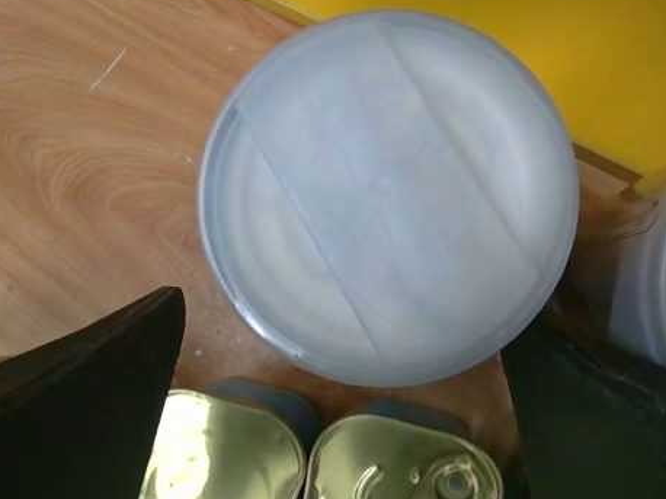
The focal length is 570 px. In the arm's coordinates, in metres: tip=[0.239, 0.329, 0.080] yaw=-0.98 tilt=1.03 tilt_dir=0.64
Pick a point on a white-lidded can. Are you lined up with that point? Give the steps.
White-lidded can: at (390, 191)
Where the gripper would land, going straight down: (339, 304)
Gap right in the image ≈ 0.015 m
Gap up in the image ≈ 0.017 m
Image right, in the arm's axes = (cos(yaw), sin(yaw)) = (cos(-0.98), sin(-0.98)) = (0.557, -0.830)
Image up, in the arm's axes = (-sin(yaw), cos(yaw)) = (0.830, 0.557)
Move = gap right * image right + gap up * image up = 0.015 * (0.557, -0.830) + 0.017 * (0.830, 0.557) = (0.022, -0.003) m
Target = tip + move = (0.239, 0.329) + (0.022, -0.003) = (0.261, 0.326) m
Length of the move = sqrt(0.022^2 + (-0.003)^2) = 0.022 m
Lined up (within 0.02 m)? 0.022 >= 0.02, so no
